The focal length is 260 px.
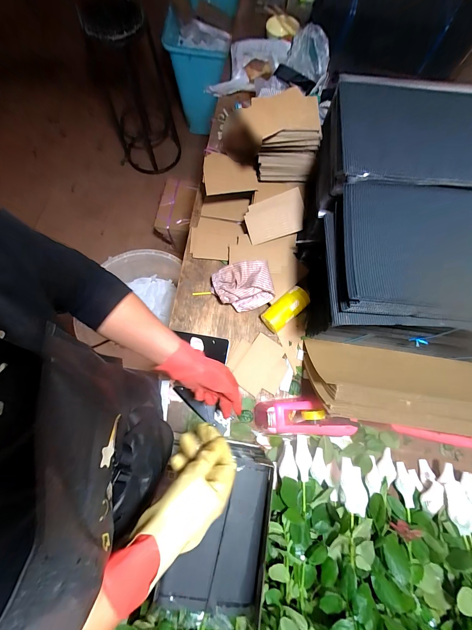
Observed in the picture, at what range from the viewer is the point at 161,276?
4.510 feet

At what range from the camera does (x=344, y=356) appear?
60.7cm

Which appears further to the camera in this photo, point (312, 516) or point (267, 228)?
point (267, 228)

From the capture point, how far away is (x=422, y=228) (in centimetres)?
47.2

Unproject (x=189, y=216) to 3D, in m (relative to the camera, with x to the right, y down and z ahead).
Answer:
(-0.251, -0.539, 1.398)

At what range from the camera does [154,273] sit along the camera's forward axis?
4.418 ft

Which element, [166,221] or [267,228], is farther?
[166,221]

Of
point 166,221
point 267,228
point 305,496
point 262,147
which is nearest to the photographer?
point 305,496

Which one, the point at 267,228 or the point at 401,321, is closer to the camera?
the point at 401,321

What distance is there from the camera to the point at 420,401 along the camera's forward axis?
1.575ft

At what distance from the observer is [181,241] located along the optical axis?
144.0 centimetres

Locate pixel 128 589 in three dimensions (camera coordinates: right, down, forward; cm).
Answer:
(-11.3, 28.7, 28.7)

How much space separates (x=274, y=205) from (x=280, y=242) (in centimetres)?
9.8

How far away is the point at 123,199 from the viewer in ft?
6.03

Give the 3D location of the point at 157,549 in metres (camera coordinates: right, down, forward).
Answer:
(-0.086, 0.256, 0.297)

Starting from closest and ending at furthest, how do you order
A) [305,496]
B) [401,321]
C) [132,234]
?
[401,321]
[305,496]
[132,234]

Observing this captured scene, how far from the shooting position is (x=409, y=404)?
46.7cm

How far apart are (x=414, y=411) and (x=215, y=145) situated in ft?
3.02

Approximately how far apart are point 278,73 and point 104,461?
1.02m

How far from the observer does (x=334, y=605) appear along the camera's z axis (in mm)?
439

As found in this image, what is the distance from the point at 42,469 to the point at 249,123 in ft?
2.20

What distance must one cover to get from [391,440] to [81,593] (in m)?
0.63

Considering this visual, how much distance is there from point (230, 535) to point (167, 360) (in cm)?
29.0
